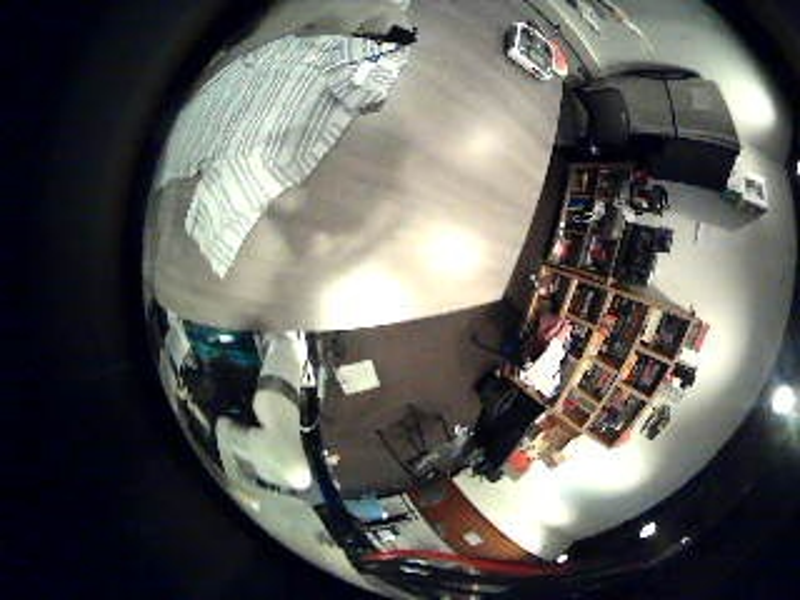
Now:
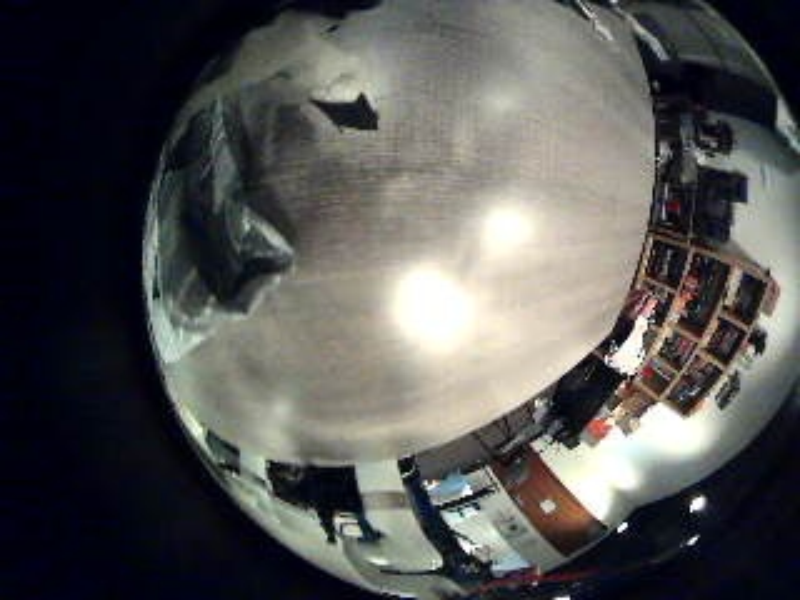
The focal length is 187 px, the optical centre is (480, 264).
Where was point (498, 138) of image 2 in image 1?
[431, 143]
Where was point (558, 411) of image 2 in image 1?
[479, 440]
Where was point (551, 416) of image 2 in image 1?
[471, 444]
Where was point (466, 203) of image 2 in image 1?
[412, 159]
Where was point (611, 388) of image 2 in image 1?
[531, 417]
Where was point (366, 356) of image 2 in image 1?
[348, 202]
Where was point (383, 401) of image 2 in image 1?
[337, 239]
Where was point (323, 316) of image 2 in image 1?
[344, 175]
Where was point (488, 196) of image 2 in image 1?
[421, 160]
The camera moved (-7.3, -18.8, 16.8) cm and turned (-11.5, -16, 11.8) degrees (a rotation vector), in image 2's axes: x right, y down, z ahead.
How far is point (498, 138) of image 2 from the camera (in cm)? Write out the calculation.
In image 1: (431, 143)
Lens distortion: too large to triangulate
Estimated depth ≈ 11.3 cm
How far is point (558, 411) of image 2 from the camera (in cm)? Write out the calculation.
In image 1: (479, 440)
Lens distortion: too large to triangulate
Estimated depth ≈ 214.1 cm
